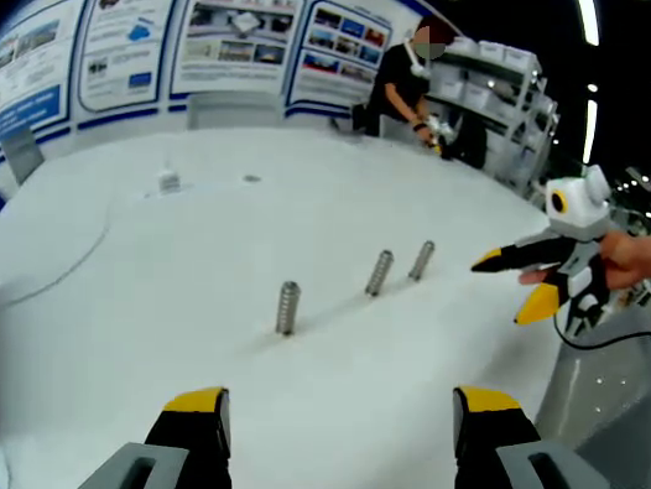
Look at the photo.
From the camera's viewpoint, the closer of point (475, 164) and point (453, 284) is point (453, 284).
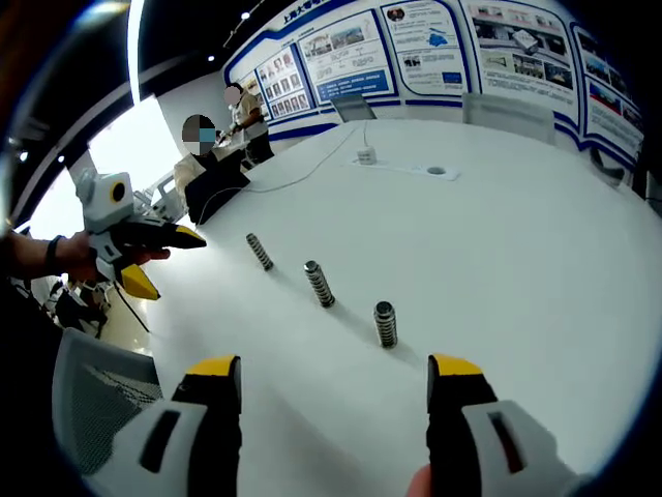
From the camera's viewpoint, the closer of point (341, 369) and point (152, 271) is point (341, 369).
